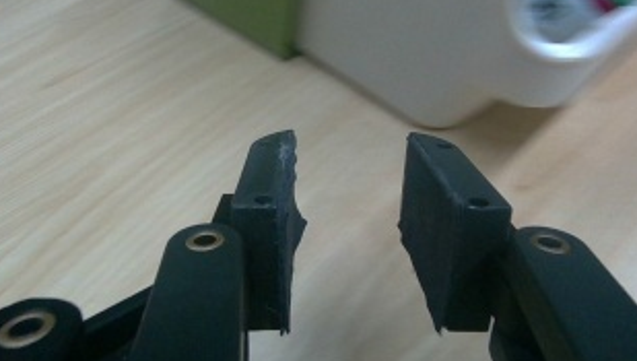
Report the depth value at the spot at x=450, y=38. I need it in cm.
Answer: approximately 13.7 centimetres
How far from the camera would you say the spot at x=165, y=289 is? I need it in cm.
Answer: approximately 6.1 centimetres
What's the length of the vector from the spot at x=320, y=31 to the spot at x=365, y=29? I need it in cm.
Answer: approximately 3.2 centimetres
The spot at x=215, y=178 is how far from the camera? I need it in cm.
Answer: approximately 18.3 centimetres
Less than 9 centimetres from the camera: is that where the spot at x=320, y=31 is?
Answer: no
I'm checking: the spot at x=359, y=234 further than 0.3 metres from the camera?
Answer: no
